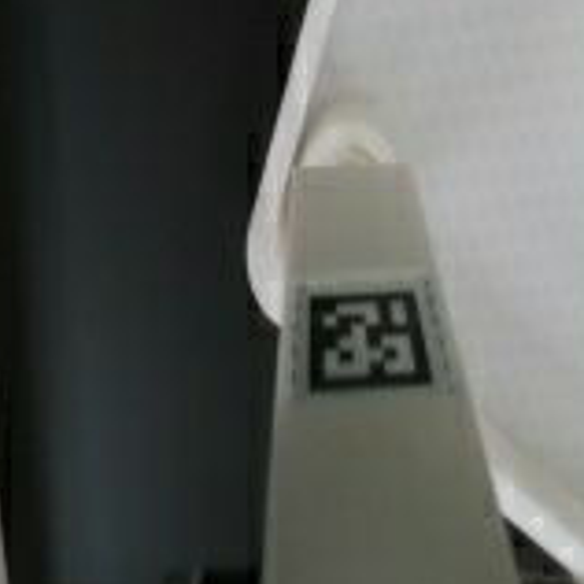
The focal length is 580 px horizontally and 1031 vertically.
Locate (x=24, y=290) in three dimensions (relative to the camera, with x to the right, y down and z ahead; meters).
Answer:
(-0.093, 0.000, 0.212)

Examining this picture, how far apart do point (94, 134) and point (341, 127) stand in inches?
3.27

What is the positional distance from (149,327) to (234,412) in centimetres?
3.4

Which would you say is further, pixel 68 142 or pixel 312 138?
pixel 68 142

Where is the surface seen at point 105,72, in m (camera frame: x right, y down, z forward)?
(-0.060, -0.040, 0.197)

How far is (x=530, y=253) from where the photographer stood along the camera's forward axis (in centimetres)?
19.2

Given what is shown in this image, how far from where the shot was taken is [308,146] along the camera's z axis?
0.586 ft

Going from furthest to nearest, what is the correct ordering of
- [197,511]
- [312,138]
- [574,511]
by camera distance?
[197,511] → [574,511] → [312,138]

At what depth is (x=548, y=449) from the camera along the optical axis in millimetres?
204

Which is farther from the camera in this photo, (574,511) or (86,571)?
(86,571)

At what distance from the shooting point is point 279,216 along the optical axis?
6.68 inches

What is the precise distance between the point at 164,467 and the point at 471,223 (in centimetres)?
12.1

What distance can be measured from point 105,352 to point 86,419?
0.055 feet

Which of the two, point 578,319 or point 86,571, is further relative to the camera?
point 86,571

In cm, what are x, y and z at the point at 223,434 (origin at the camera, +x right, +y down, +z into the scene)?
(-2.5, 2.9, 21.6)

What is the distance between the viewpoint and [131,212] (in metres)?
0.204

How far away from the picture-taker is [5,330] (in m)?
0.216

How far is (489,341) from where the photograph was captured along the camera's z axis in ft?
0.653

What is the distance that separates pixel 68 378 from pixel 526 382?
0.163 metres

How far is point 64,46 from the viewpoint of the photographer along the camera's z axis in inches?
7.73

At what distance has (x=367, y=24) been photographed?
0.184 metres

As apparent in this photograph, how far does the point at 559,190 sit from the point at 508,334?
3.2 cm

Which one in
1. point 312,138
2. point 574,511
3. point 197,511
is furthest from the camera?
point 197,511
